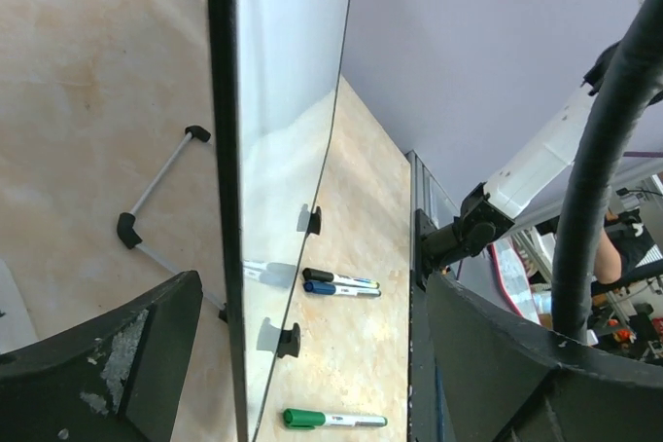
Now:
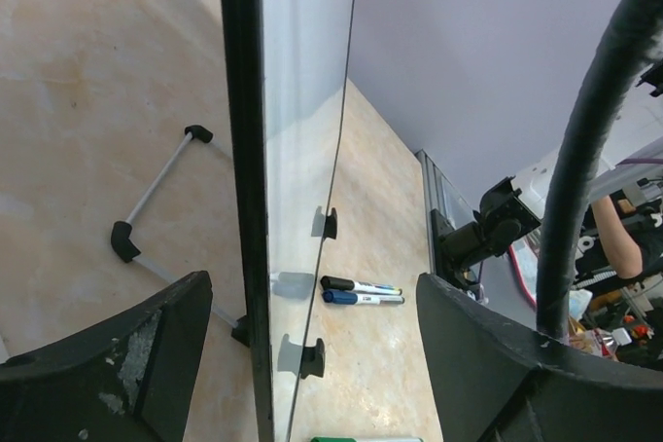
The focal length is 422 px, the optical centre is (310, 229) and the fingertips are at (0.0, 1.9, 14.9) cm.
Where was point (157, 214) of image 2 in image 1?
[158, 207]
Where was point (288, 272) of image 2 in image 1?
[275, 262]
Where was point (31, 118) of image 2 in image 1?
[51, 118]
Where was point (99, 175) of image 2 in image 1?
[108, 171]
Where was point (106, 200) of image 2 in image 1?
[113, 193]
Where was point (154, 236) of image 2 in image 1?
[154, 226]
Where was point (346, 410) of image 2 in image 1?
[318, 388]
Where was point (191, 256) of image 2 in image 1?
[187, 245]
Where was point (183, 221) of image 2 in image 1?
[180, 213]
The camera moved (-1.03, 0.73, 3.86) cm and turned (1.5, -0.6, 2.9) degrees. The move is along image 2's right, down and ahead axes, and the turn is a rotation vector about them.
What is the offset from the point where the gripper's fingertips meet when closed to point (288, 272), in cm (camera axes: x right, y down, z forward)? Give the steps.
Match in image 1: (275, 262)
Lens distortion: small
Corrected for the turn = (275, 262) rotated by (-1.5, 0.6, -2.9) degrees = (281, 275)
Parallax in x = 281 − 288 = -7 px, too small to triangulate
Depth ≈ 13.9 cm
Right of the camera = (x − centre x) × depth ÷ focal length = (288 − 310) × 13.9 ÷ 422 = -0.7 cm
Down from the camera = (y − centre y) × depth ÷ focal length = (272 − 229) × 13.9 ÷ 422 = 1.4 cm
Offset = (right, down, depth) − fingertips = (-0.7, 1.4, 13.9) − (0.0, 1.9, 14.9) = (-0.7, -0.5, -1.0) cm
Between the fingers? maybe
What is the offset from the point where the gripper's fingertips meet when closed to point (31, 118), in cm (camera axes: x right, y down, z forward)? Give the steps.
Match in image 1: (51, 118)
Lens distortion: small
Corrected for the turn = (51, 118) rotated by (-1.5, 0.6, -2.9) degrees = (54, 143)
Parallax in y = 143 − 118 = 25 px
Pixels from centre = 143 − 229 = -86 px
Depth = (focal length × move down − pixels from centre × move ahead) ÷ parallax = (422 × 0.73 − (-86) × 3.86) ÷ 25 = (308.06 − (-331.96)) ÷ 25 = 640.02 ÷ 25 = 25.6 cm
Right of the camera ≈ -17.2 cm
Down from the camera ≈ -6.9 cm
Offset = (right, down, depth) − fingertips = (-17.2, -6.9, 25.6) − (0.0, 1.9, 14.9) = (-17.2, -8.8, 10.7) cm
Between the fingers? no
